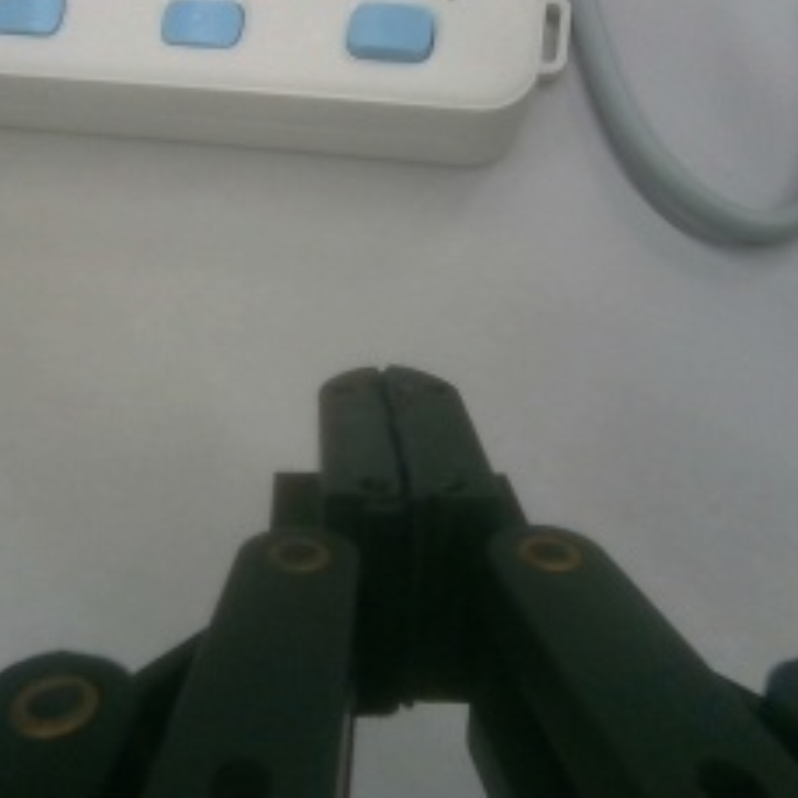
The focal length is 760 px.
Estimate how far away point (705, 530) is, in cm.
17.0
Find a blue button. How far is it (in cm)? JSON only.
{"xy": [390, 33], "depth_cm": 16.2}
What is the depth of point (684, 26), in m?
0.188
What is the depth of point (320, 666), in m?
0.057
